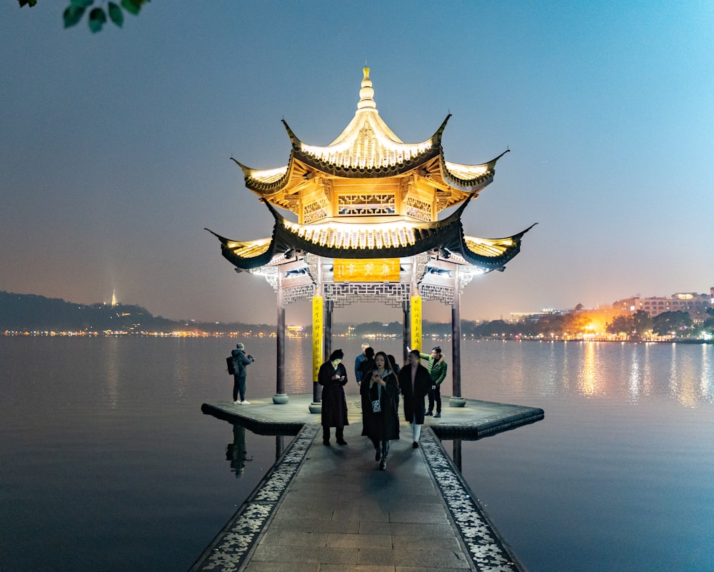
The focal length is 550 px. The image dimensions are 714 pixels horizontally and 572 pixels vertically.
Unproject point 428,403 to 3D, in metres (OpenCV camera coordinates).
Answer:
(1.95, 3.24, 15.06)

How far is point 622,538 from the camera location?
7125 millimetres

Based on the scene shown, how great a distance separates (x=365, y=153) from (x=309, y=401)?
7.66 meters

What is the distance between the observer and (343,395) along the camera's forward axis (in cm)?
988

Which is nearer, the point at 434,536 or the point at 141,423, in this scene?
the point at 434,536

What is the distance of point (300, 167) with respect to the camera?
45.4 feet

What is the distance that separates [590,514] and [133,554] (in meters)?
6.27

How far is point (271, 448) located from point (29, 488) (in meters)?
4.57

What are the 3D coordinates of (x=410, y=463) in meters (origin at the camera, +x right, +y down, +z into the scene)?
(0.82, 2.71, 8.38)

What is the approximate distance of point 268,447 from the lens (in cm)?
1213

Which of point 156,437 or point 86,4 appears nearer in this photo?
point 86,4

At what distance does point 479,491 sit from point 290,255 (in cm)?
750

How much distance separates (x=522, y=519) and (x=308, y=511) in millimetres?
3487

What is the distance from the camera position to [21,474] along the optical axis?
10.3 metres

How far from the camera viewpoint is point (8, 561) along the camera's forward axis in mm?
6160

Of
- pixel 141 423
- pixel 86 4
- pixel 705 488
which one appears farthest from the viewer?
pixel 141 423

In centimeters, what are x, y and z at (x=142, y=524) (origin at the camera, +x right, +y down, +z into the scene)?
(-291, 323, 743)

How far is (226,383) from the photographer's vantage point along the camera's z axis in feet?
102

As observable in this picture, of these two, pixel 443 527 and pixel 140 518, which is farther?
pixel 140 518

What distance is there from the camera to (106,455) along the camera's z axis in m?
12.0

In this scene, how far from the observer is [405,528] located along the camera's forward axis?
5492mm

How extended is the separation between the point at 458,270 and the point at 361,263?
3450mm

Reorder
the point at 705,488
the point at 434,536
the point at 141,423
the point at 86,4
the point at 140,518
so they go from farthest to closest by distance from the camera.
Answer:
1. the point at 141,423
2. the point at 705,488
3. the point at 140,518
4. the point at 434,536
5. the point at 86,4
